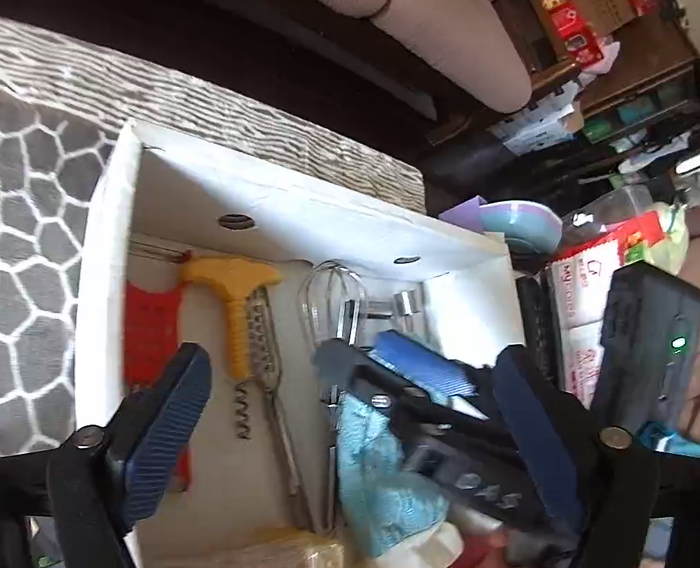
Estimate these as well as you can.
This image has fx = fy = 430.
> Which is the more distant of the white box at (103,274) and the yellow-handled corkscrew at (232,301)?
The yellow-handled corkscrew.
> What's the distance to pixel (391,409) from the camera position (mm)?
About 187 millimetres.
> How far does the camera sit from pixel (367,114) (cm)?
About 126.0 centimetres.
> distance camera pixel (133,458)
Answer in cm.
About 7.2 centimetres.
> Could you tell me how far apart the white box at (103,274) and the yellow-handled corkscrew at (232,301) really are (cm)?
About 12.7 centimetres.
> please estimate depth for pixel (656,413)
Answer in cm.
About 13.3 centimetres.
